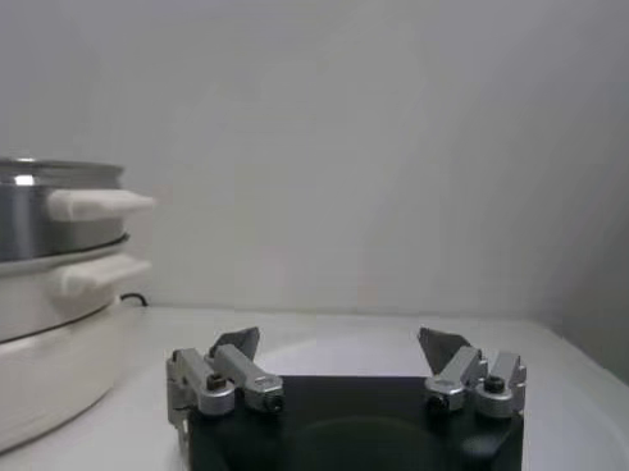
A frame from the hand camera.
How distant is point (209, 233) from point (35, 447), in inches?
15.6

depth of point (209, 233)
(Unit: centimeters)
68.5

